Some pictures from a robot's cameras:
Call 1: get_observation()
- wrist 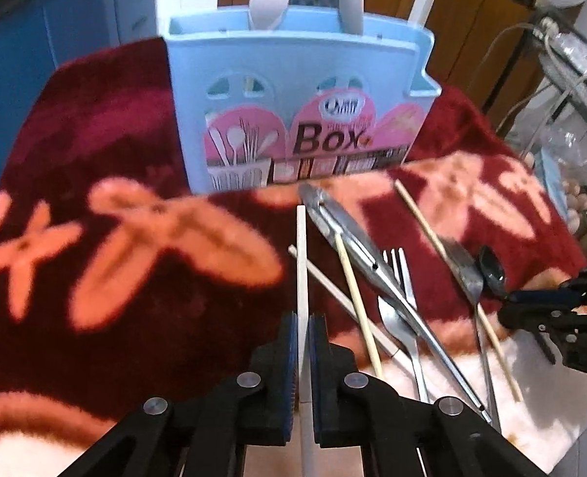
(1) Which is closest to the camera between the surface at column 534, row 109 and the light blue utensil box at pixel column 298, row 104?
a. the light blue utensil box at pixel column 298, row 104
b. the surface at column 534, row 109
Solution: a.
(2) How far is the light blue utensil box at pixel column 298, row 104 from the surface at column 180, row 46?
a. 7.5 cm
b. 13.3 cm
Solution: a.
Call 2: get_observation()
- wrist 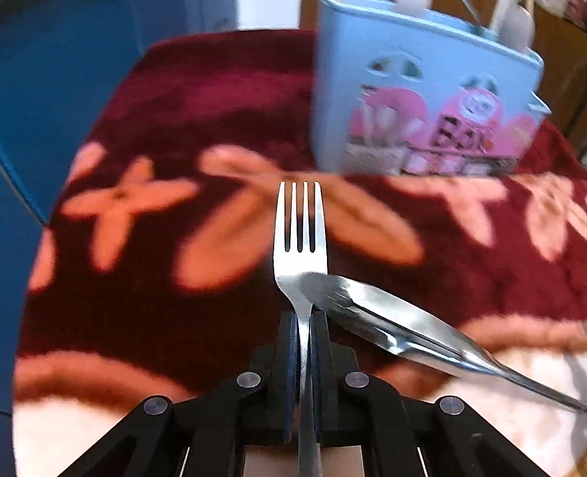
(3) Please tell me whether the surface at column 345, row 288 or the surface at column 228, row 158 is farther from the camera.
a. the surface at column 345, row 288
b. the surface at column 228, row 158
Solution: b.
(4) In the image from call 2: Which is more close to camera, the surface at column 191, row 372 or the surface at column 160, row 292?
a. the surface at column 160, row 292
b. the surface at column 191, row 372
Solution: b.
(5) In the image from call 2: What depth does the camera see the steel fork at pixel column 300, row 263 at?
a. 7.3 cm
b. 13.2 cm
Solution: b.
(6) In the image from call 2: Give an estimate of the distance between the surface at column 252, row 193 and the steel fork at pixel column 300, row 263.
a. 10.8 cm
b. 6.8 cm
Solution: b.
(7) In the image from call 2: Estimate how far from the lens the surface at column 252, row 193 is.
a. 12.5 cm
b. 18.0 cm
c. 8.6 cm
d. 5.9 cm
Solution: b.
